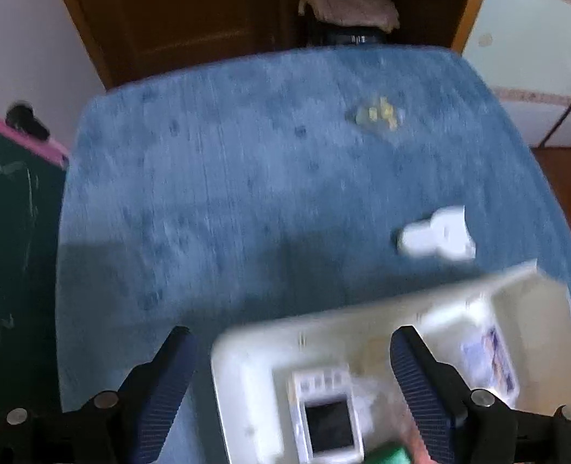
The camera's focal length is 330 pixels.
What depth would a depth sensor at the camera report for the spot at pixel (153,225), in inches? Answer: ~14 in
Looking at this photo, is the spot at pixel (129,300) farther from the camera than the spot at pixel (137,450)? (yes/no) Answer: yes
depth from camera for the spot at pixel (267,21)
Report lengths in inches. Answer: ~48 in
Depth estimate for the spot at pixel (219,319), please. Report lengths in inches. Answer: ~12 in
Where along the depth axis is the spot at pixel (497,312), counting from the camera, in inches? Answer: ~12 in
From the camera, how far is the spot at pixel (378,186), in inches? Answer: ~15 in
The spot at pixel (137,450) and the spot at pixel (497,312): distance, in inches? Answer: ~14 in
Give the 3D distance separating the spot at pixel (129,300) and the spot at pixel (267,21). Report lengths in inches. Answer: ~52 in
